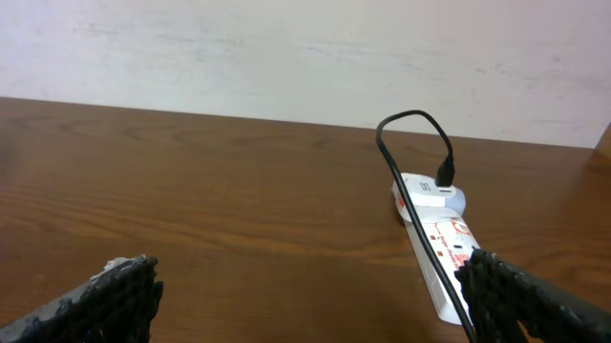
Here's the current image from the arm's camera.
| the white adapter at pixel <440, 203> distance from fingertips (m) | 0.31 |
